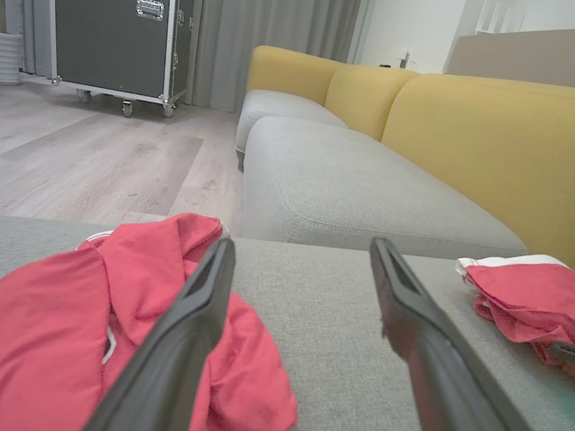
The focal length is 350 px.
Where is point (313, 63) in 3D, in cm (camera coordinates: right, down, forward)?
(19.6, -111.8, 256.0)

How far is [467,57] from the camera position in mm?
1574

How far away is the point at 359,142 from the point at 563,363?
1.03 m

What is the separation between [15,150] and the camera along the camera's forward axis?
4.702 feet

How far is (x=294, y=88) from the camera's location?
8.581ft

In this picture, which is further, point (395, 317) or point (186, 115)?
point (186, 115)

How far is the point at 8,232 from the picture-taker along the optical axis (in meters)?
0.32

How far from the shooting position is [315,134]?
115.6 centimetres

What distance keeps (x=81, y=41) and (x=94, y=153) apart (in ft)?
3.28

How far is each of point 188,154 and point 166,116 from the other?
88.4cm

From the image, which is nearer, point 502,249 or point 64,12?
point 502,249

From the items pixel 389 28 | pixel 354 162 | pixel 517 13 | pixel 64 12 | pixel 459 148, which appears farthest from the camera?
pixel 389 28

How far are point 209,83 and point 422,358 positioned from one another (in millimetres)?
3517

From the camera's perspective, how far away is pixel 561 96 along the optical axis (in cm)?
77.5

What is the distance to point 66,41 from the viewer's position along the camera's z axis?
6.912 ft

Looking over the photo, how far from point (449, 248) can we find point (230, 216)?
2.662 ft

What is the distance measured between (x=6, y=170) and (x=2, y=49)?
171.9cm

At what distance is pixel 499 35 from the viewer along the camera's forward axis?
1.38 m

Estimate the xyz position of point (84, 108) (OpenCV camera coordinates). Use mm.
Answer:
(-1329, -703, 2305)

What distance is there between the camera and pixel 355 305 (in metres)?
0.30

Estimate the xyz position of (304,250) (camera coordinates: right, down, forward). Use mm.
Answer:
(20, 40, 390)

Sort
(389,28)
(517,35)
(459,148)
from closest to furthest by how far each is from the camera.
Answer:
1. (459,148)
2. (517,35)
3. (389,28)

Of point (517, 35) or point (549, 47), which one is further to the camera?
point (517, 35)
